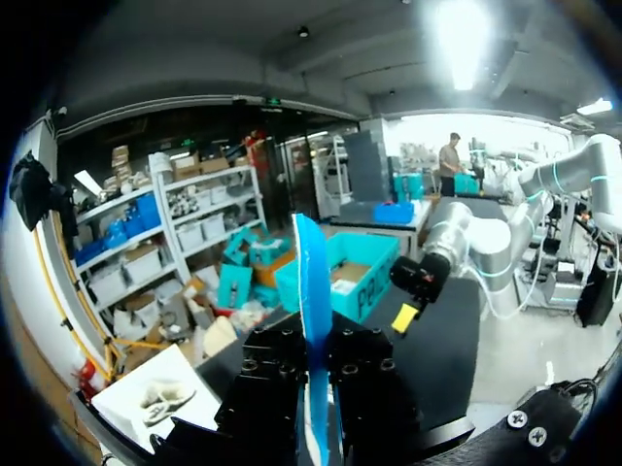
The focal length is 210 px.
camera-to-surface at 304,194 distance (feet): 14
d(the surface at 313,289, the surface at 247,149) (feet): 9
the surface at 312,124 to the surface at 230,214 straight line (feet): 10
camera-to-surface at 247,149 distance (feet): 8
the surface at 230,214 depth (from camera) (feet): 8
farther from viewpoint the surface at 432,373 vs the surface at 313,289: surface at 432,373
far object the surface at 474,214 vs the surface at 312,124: surface at 312,124
